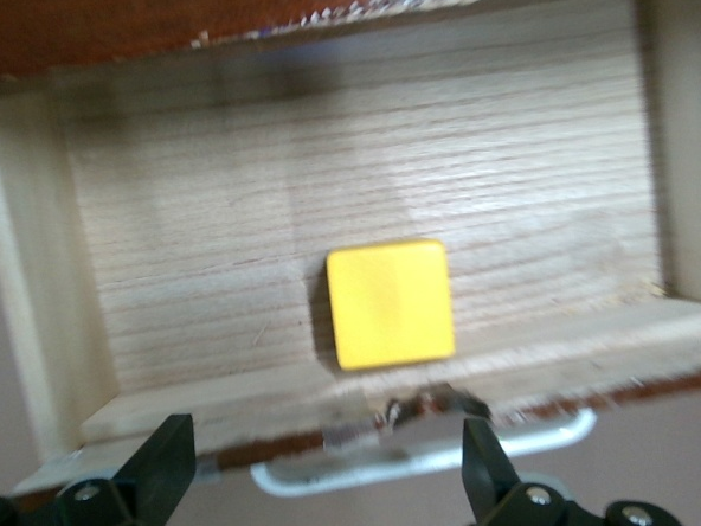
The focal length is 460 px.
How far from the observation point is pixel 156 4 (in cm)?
14.1

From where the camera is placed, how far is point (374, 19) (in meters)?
0.15

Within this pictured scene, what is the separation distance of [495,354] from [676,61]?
17.1cm

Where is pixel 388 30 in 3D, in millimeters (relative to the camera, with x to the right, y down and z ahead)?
(19, -116, 227)

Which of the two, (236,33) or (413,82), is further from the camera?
(413,82)

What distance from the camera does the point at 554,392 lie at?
7.04 inches

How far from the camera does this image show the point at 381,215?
23.4 centimetres

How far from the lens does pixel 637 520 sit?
0.302 ft

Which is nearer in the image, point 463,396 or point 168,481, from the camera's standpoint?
point 168,481

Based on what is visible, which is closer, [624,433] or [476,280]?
[476,280]

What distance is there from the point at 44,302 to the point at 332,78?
6.50 inches

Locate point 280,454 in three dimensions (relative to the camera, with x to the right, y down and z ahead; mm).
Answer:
(-27, 72, 173)

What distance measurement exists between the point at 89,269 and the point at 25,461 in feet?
0.35

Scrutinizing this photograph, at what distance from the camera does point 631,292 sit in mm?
241

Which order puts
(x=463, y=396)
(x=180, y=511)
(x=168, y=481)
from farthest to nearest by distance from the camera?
(x=180, y=511), (x=463, y=396), (x=168, y=481)

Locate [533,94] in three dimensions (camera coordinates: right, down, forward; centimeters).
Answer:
(9.4, -8.7, 23.2)

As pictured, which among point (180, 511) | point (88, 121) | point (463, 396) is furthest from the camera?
point (180, 511)

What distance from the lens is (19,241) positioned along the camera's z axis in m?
0.19

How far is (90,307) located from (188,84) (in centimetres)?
11.9

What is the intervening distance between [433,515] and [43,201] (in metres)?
0.26

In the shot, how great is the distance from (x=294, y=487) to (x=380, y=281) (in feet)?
0.34

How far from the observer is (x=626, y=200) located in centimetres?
23.8

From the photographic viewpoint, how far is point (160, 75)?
22.6 cm
